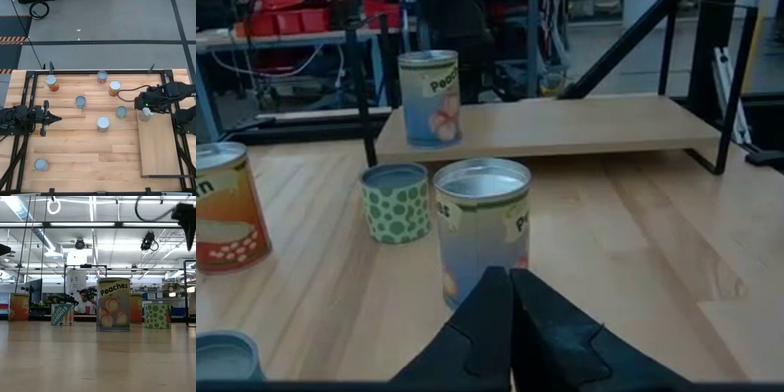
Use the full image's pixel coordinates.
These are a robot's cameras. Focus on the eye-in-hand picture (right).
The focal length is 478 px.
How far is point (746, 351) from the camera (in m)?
0.31
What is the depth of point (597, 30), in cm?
508.3
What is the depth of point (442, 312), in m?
0.36
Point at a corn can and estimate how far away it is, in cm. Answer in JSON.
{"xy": [216, 208], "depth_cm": 40.1}
